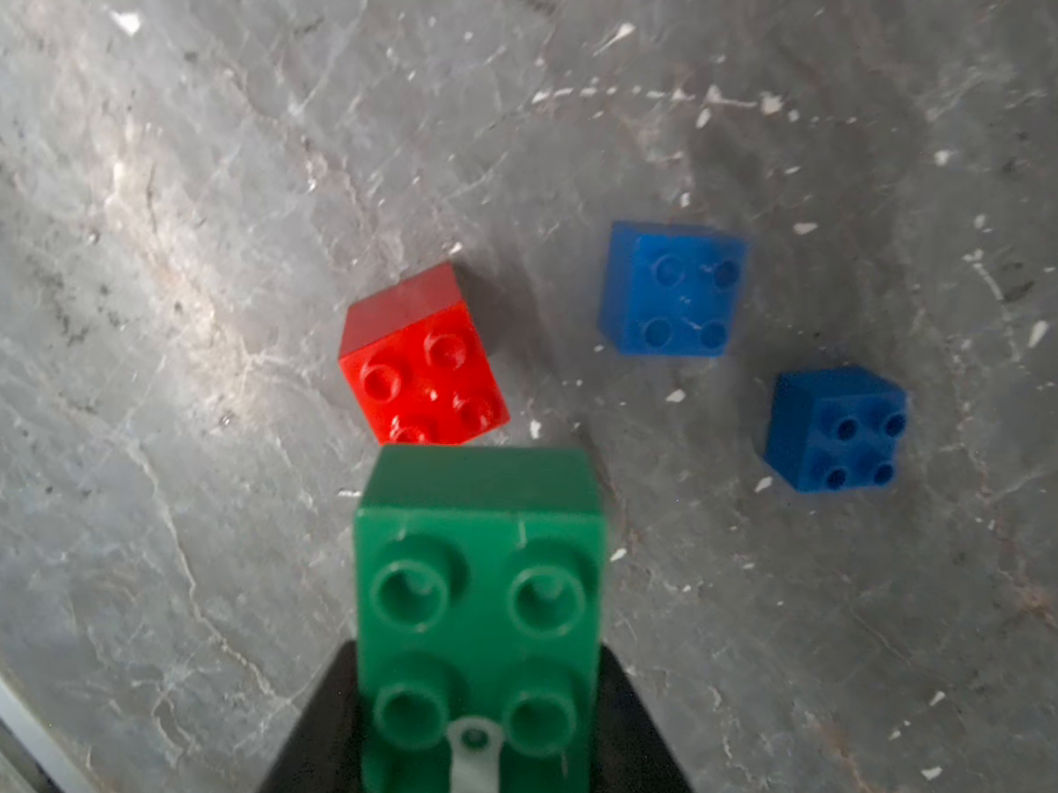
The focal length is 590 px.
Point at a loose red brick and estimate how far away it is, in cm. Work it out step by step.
Location: (421, 362)
Edges: (353, 391), (481, 342)
Size in the image = sqrt((481 - 353)**2 + (391 - 342)**2) = 137 px
Actual size ~ 3.1 cm
Distance from the camera = focal length * actual size / size in the image = 590 * 3.1 / 137 = 13.4 cm
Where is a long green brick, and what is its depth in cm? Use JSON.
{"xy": [479, 536], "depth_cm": 6.8}
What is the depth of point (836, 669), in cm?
24.5
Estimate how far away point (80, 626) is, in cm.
19.2
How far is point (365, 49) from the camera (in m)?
0.149
